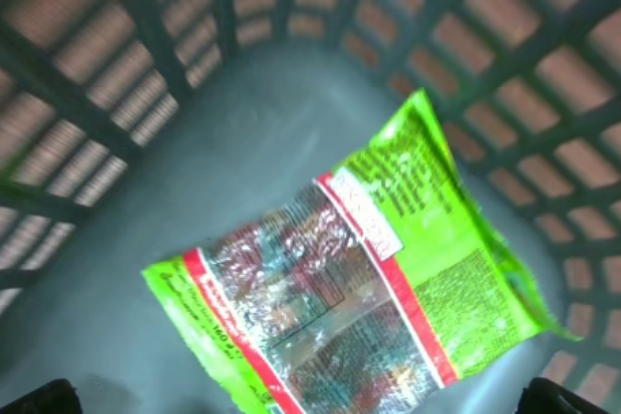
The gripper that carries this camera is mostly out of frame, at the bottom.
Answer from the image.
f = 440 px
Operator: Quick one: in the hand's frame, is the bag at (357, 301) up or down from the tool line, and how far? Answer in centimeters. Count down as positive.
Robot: 5.3
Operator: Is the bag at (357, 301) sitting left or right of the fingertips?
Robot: right
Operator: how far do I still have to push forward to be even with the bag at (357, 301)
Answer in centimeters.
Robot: 12.1
